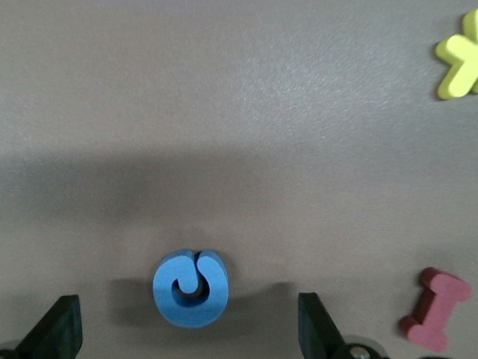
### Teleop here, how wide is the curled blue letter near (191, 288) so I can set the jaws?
roughly 3.1 centimetres

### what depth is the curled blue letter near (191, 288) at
roughly 15.0 centimetres

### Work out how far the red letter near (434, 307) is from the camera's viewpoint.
roughly 15.1 centimetres

